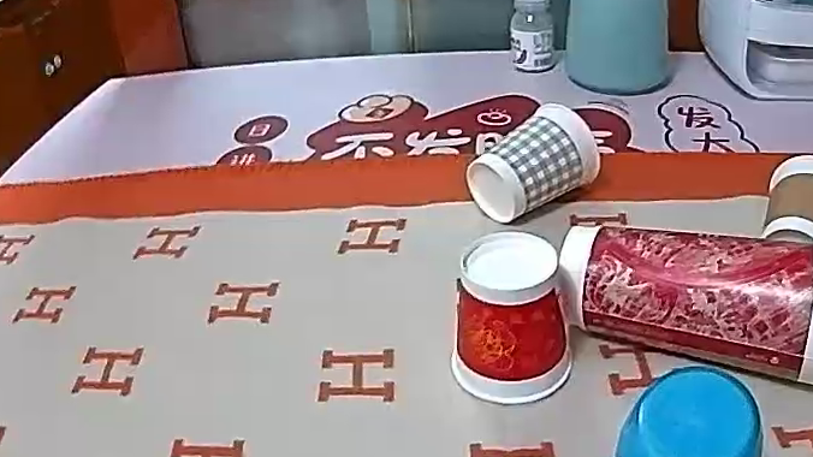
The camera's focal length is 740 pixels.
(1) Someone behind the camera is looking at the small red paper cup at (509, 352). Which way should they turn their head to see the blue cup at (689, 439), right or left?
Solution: Right
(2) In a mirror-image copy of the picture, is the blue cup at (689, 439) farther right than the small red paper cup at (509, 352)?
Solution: No
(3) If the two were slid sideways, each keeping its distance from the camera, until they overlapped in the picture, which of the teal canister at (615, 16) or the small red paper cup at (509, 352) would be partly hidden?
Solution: The teal canister
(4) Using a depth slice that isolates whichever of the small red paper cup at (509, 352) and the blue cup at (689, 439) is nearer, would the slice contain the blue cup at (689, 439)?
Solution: Yes
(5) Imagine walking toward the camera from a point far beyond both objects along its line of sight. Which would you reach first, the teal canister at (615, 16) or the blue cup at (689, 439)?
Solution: The teal canister
